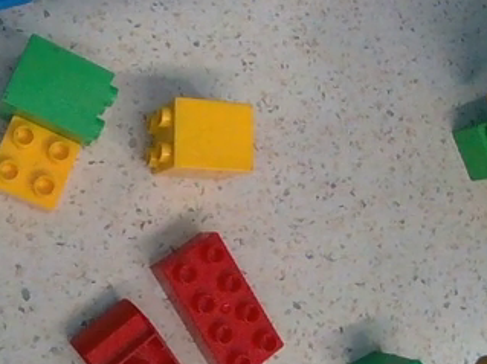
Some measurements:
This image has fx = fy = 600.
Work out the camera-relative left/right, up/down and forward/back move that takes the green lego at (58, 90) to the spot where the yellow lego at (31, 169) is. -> 1.2 centimeters to the left, then 3.3 centimeters down, then 0.4 centimeters forward
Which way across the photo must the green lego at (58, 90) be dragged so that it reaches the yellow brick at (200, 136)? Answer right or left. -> Right
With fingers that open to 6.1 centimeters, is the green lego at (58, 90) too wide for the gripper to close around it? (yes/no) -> No
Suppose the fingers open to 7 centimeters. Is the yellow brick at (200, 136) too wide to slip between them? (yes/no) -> No
